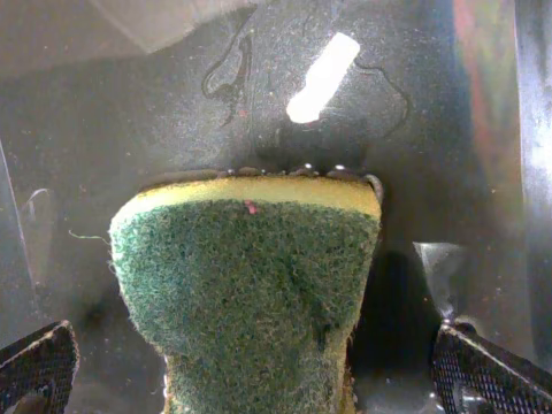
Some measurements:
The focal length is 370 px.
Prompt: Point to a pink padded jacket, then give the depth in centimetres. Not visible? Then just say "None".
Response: None

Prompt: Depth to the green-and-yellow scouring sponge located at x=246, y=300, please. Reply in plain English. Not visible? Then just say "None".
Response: Looking through the camera, the green-and-yellow scouring sponge located at x=246, y=300 is about 7.7 cm away.

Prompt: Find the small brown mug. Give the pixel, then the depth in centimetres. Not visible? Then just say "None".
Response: None

